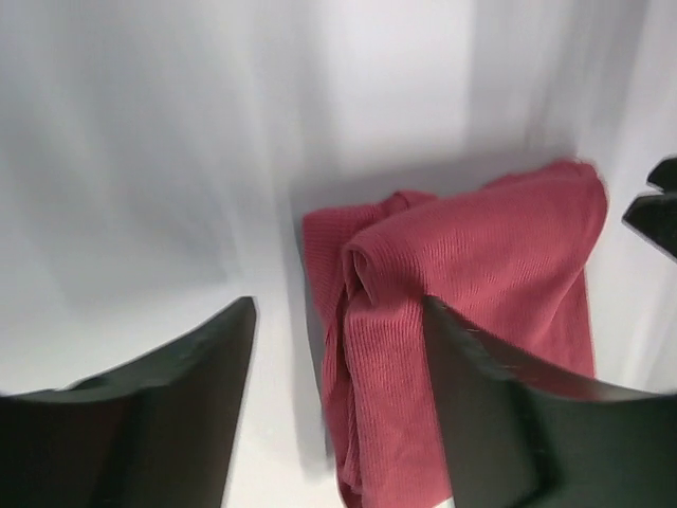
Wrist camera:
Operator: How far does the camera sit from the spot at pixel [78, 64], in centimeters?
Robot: 11.1 centimeters
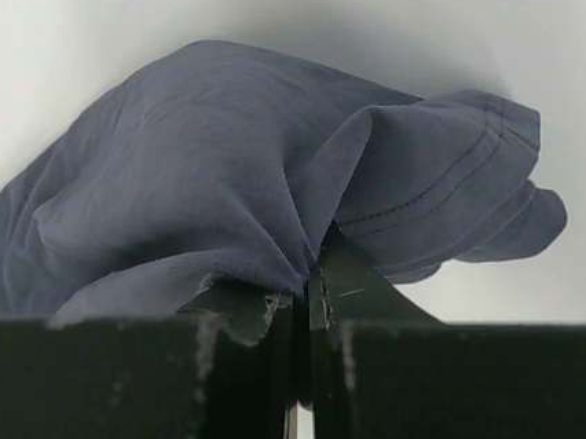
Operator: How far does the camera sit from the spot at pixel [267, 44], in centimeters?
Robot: 28.0 centimeters
